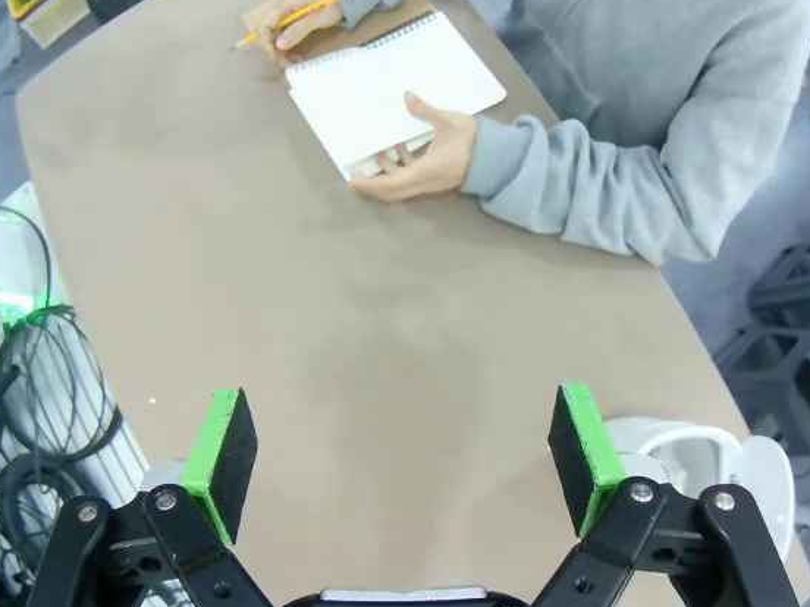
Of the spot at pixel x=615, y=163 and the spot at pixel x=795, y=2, the spot at pixel x=615, y=163 is lower.
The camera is 0.542 meters above the table.
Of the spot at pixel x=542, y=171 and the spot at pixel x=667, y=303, the spot at pixel x=542, y=171 is higher.
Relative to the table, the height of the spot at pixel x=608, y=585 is 0.462 meters.
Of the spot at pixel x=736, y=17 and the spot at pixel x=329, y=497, the spot at pixel x=329, y=497 is lower.
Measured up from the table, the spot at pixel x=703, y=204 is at 0.089 meters.
